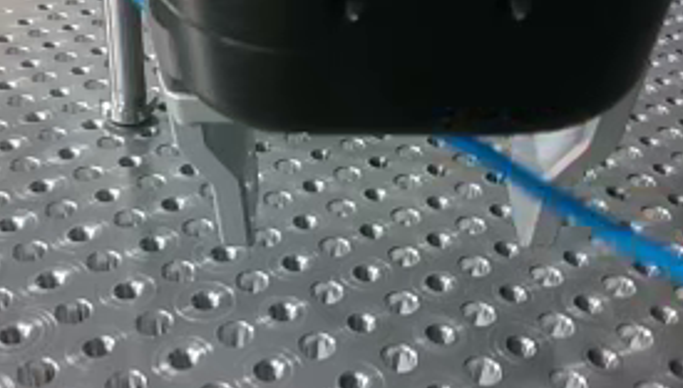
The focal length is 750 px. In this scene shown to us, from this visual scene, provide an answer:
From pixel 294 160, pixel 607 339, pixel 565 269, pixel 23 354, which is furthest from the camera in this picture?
pixel 294 160

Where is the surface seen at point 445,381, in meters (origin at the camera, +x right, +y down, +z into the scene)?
(0.024, 0.044, 0.177)

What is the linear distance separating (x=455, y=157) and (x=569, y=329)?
0.09 meters

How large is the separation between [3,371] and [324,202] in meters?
0.10

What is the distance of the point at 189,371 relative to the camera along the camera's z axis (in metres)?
0.17

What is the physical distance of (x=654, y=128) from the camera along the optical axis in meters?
0.30

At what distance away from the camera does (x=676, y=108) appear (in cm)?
31.5

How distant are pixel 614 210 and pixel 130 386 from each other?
160 mm

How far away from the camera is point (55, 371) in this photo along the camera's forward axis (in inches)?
6.67

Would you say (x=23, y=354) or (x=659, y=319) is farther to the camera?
(x=659, y=319)

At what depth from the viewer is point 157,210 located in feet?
0.73

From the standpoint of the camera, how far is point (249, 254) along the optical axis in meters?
0.21

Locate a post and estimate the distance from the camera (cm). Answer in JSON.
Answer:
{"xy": [122, 18], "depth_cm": 24.4}

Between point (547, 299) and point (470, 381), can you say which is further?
point (547, 299)

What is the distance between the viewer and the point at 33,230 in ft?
0.69

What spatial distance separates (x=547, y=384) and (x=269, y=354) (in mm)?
66

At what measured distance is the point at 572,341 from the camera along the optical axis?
0.630 ft

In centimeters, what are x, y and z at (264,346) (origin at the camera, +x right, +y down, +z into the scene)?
(-1.8, 3.7, 18.1)
